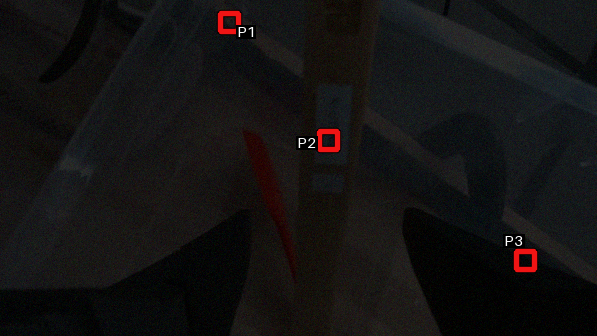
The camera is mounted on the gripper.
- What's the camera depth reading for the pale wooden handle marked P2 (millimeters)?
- Around 100 millimetres.
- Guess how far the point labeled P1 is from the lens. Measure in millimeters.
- I'd say 243 millimetres.
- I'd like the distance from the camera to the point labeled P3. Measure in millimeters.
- Roughly 66 millimetres.
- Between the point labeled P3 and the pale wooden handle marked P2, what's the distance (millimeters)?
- approx 61 millimetres
